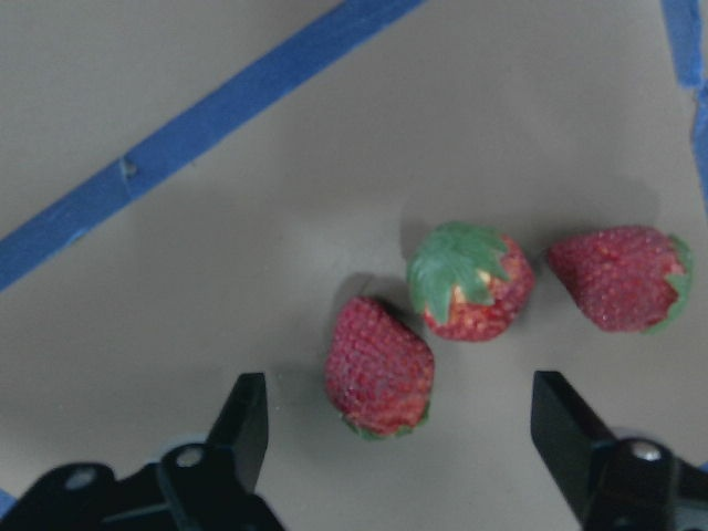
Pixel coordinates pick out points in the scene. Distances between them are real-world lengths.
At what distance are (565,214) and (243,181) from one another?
0.093m

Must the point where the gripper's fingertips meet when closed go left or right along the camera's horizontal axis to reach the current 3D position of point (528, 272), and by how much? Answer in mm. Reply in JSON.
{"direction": "right", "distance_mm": 31}

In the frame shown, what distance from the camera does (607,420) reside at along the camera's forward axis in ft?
0.659

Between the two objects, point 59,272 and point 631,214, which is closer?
point 59,272

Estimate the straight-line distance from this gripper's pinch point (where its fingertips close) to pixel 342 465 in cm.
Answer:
4.2

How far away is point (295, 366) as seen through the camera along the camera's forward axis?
0.516ft

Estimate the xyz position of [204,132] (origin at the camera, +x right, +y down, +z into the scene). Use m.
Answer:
(-0.037, -0.031, 0.121)

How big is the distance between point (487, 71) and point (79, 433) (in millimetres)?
152

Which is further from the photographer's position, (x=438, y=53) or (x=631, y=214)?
(x=631, y=214)

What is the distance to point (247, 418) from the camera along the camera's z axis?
122mm

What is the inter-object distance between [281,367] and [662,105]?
0.434ft

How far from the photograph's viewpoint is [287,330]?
15.1 centimetres

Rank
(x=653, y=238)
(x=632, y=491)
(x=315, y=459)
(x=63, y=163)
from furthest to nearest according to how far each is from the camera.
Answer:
1. (x=315, y=459)
2. (x=653, y=238)
3. (x=63, y=163)
4. (x=632, y=491)

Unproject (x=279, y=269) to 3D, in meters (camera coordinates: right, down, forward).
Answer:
(-0.023, 0.001, 0.141)

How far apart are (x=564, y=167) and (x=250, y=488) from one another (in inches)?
4.65

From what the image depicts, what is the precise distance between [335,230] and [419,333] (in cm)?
4.6

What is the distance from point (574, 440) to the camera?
0.388 ft

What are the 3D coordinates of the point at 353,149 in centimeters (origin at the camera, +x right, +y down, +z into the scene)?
(-0.2, -2.9, 13.0)

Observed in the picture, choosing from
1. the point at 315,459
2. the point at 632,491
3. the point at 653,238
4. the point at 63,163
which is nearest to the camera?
the point at 632,491

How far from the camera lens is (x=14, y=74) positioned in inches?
4.23

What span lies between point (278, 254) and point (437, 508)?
0.128 m

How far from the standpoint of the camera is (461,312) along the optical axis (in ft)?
0.423

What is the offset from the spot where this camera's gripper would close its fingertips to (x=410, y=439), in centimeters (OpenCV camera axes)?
(0.6, 2.3, 2.3)

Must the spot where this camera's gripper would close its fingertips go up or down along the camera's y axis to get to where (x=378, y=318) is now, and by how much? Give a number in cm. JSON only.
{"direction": "up", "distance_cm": 2.4}

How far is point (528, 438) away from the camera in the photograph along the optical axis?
7.69 inches

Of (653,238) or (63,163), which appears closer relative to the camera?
(63,163)

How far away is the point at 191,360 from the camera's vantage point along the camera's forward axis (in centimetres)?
14.8
